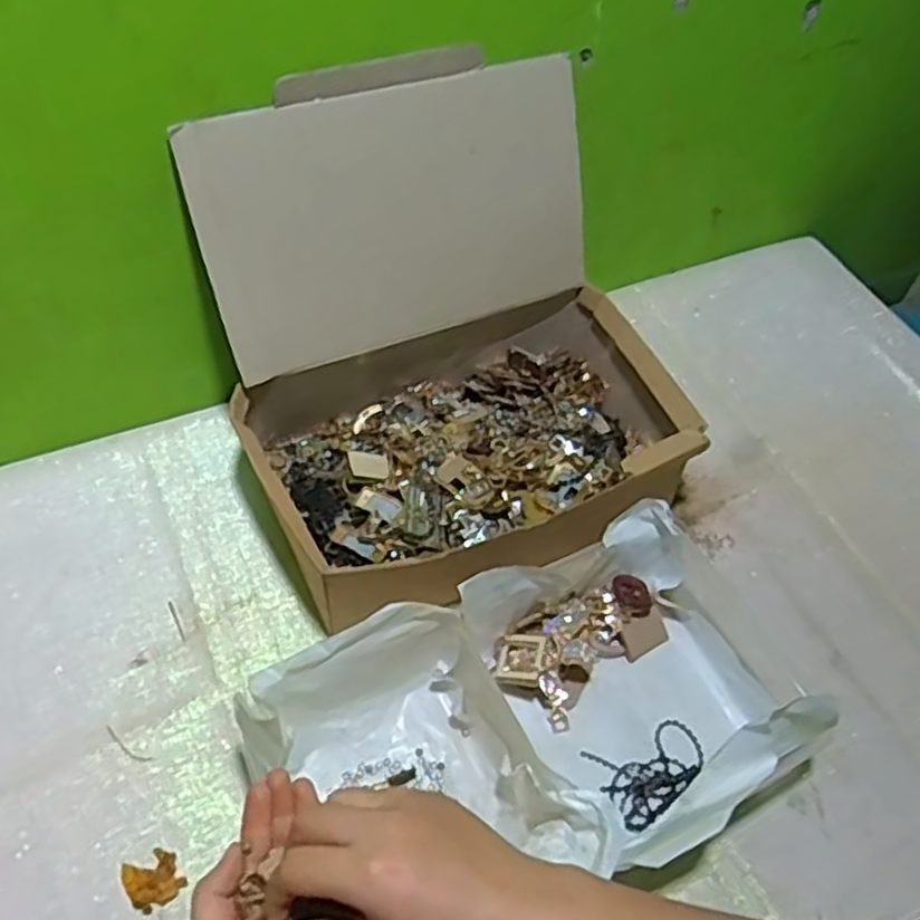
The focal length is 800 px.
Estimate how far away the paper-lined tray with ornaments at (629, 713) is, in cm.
56.7
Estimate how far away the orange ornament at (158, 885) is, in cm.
51.2
